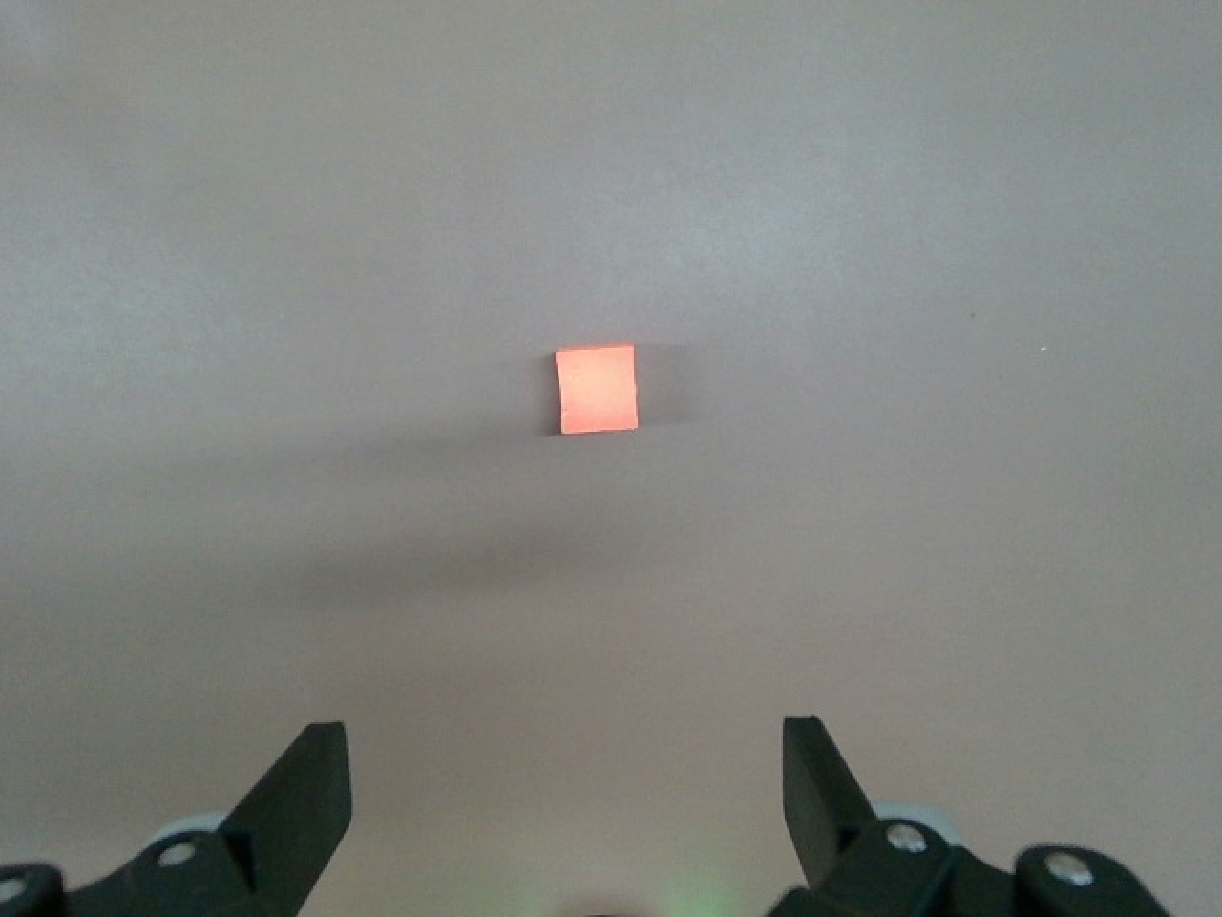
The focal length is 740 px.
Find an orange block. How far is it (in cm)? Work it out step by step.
Pixel: (596, 373)
Edges: (594, 346), (600, 430)
Size in pixels = sqrt((600 - 594)**2 + (430 - 346)**2) = 84 px
True size ~ 6.3 cm
Distance = focal length * true size / size in pixels = 740 * 6.3 / 84 = 55.5 cm
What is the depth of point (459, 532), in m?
0.64
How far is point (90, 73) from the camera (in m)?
0.57
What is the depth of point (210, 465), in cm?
63.2
